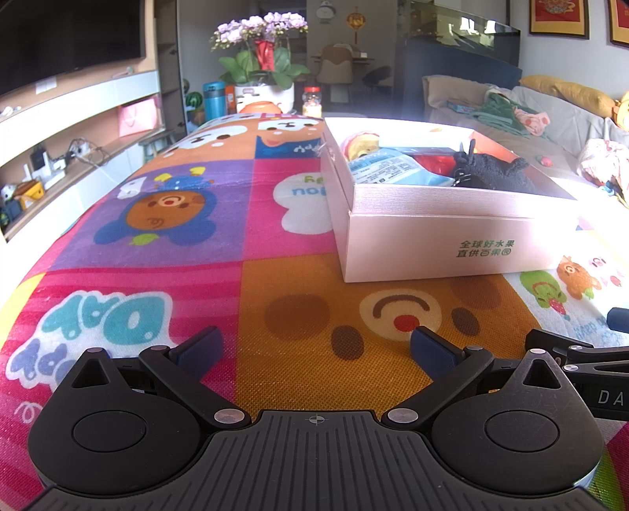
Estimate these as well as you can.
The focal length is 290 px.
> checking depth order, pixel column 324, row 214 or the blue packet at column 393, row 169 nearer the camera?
blue packet at column 393, row 169
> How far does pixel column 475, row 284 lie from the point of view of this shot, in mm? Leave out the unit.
186
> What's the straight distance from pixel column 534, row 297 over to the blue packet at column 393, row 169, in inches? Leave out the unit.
6
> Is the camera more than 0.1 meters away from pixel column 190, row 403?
no
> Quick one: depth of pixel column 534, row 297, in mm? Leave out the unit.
174
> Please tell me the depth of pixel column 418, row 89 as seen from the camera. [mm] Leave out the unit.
1763
